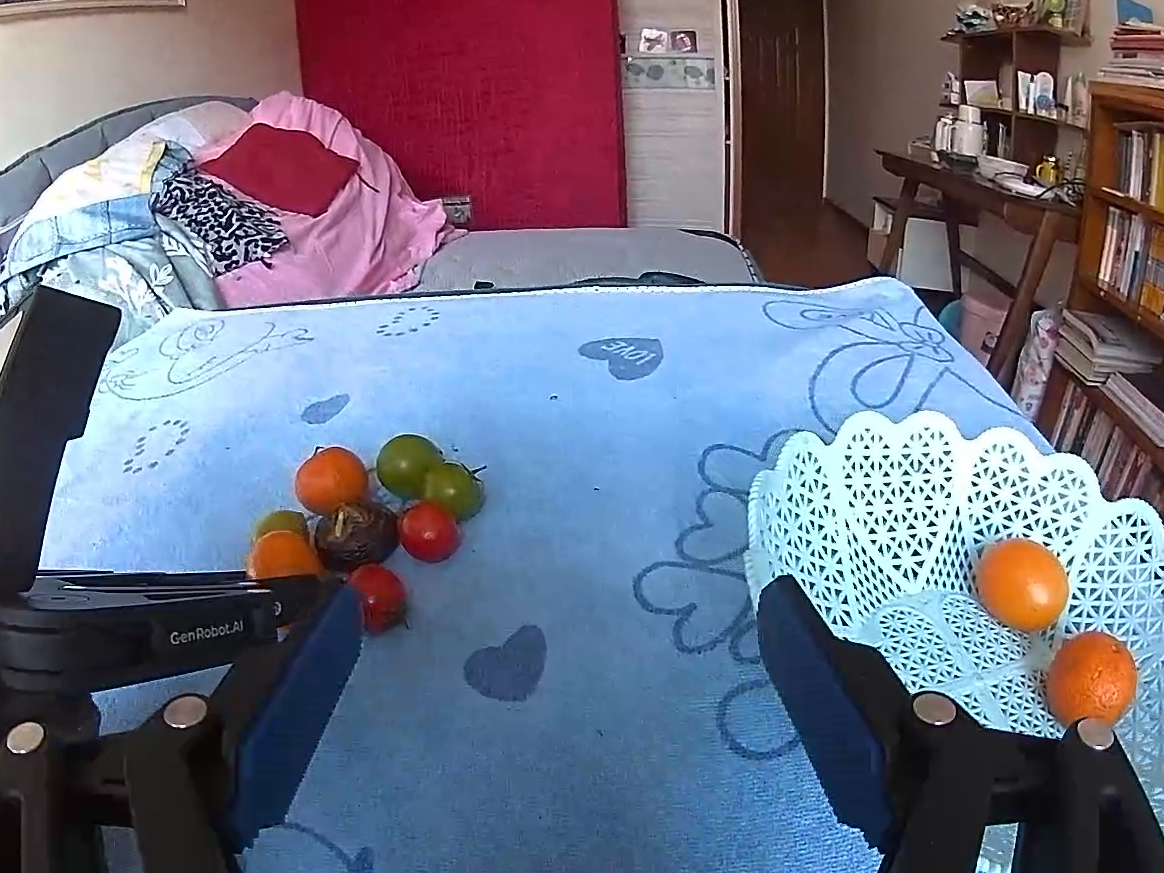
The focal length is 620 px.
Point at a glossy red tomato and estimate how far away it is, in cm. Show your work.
Position in the image: (430, 535)
Endpoints: (406, 510), (450, 554)
Apparent size = √((450 − 406)² + (554 − 510)²) = 62 px
Real size ≈ 2.8 cm
Depth = focal length × real size ÷ apparent size = 620 × 2.8 ÷ 62 = 28.0 cm
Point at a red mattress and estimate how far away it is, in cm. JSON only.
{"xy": [463, 47], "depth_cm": 273.3}
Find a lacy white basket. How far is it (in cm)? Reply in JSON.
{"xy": [880, 517], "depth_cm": 23.6}
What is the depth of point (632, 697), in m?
0.208
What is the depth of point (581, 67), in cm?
269.9
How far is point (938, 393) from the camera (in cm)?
36.7
